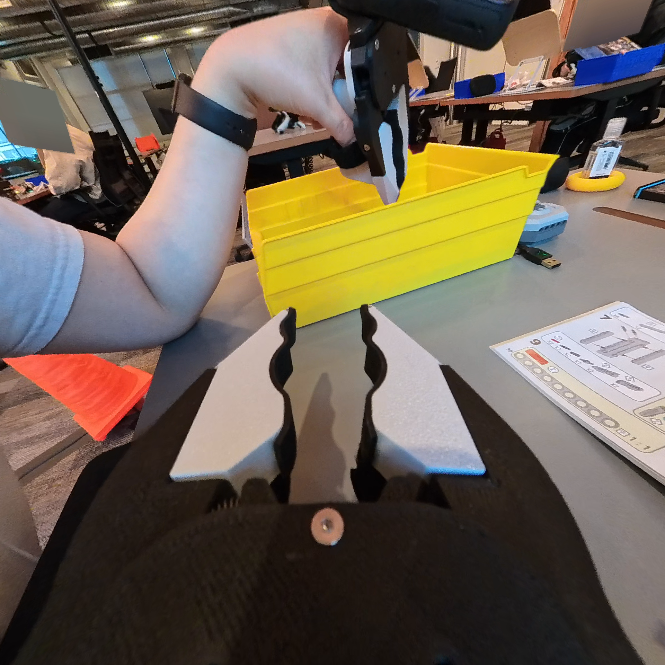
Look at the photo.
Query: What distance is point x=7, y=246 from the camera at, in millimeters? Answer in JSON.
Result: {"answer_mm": 193}
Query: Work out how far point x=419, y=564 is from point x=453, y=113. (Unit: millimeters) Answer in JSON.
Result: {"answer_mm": 3052}
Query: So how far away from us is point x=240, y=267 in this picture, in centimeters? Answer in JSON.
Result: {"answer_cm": 44.2}
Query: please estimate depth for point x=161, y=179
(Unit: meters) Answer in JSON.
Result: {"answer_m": 0.248}
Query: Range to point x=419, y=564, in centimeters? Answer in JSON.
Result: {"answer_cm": 4.5}
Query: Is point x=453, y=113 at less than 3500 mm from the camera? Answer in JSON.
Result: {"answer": true}
